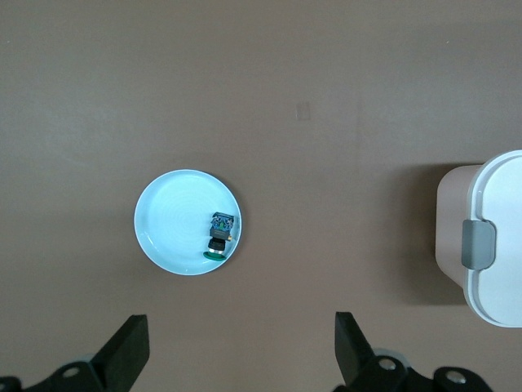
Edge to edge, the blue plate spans 18.4 centimetres.
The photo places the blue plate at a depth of 55.6 centimetres.
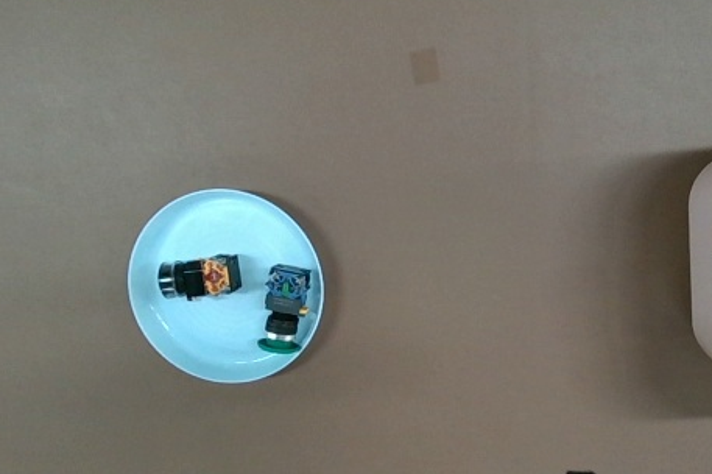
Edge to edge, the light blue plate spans 18.3 centimetres.
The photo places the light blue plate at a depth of 58.7 centimetres.
